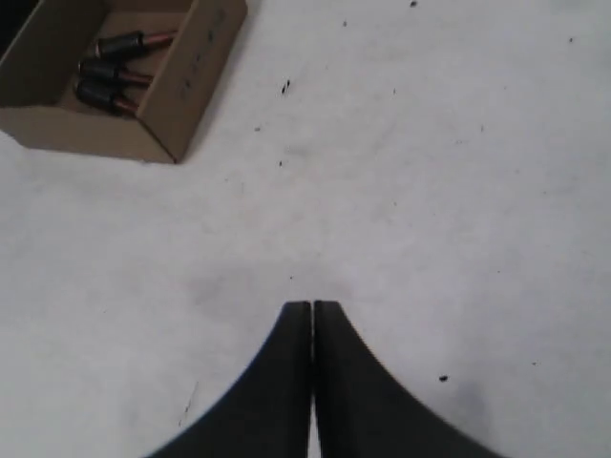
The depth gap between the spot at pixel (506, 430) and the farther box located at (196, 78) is 12.5 cm.
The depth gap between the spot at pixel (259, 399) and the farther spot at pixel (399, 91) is 23.7 cm.
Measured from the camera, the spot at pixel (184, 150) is 33.2 cm away.
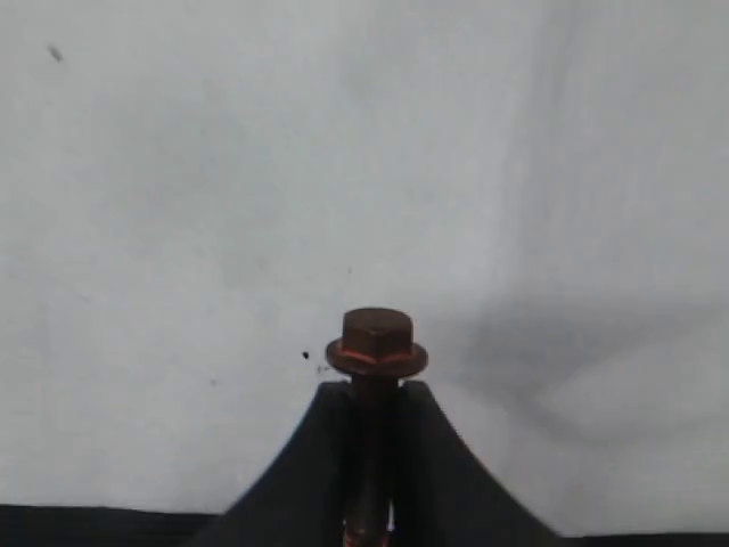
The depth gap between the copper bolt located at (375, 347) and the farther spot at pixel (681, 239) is 5.3 cm.
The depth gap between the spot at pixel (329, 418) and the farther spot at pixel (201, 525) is 7.9 cm.
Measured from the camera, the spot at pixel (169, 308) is 15.5 cm away.
